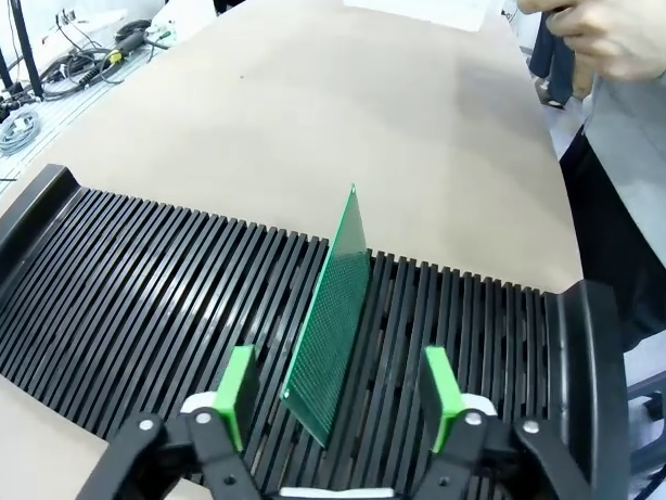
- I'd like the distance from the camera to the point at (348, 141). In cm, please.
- 38.6cm.
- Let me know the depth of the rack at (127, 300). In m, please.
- 0.234m.
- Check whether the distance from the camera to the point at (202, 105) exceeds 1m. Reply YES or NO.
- NO.
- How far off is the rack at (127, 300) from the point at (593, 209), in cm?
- 50.7cm.
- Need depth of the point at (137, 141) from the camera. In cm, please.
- 38.0cm.
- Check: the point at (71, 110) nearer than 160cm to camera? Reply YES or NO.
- YES.
